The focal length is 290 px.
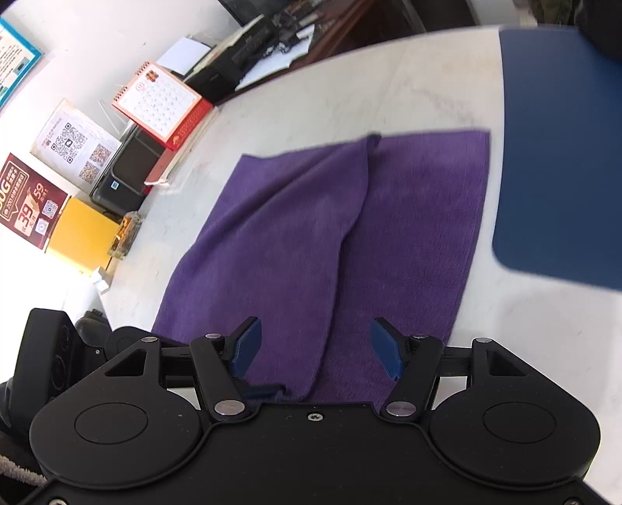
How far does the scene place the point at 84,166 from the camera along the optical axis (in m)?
0.69

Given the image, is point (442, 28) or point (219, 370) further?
point (442, 28)

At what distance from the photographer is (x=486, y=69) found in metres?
0.25

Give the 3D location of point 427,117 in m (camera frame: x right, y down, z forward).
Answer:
(0.119, -0.148, 0.268)

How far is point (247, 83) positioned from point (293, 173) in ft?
2.08

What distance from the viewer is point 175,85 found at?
0.62 meters

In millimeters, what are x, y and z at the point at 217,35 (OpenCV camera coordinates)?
(-472, -1075, 1052)

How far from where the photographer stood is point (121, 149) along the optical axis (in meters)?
0.68

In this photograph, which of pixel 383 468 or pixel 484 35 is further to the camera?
pixel 484 35

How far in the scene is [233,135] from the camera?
0.56m

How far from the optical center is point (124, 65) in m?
0.81

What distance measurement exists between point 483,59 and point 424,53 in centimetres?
9.9

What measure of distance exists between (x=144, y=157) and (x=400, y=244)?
838mm

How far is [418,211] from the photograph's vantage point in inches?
8.87

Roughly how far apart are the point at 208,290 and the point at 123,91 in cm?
62.9

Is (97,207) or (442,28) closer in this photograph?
(97,207)

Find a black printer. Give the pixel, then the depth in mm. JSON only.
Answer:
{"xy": [128, 175], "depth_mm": 720}

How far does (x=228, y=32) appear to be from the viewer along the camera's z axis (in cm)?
106.4
